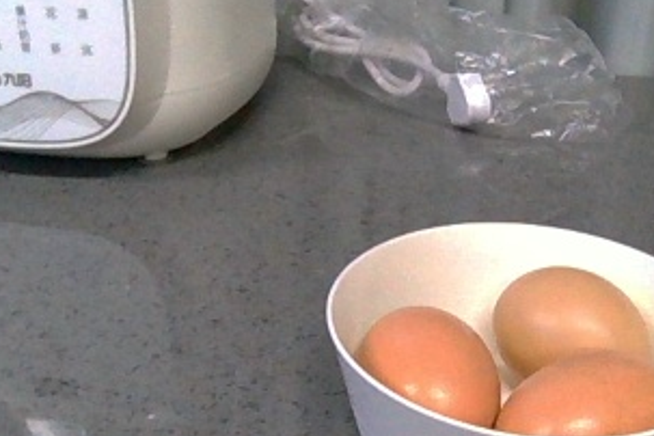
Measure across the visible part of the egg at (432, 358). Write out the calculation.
Actual size ≈ 4.2 cm
Endpoints: (373, 328), (500, 392)
Apparent size = √((500 - 373)² + (392 - 328)²) = 142 px
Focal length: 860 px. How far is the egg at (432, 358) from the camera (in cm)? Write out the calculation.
Depth = focal length · actual size / apparent size = 860 · 4.2 / 142 = 25.4 cm
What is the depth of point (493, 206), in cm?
43.1
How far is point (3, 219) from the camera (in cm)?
40.6
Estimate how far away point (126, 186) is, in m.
0.441
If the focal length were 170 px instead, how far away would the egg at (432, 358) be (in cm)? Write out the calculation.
Depth = focal length · actual size / apparent size = 170 · 4.2 / 142 = 5.0 cm
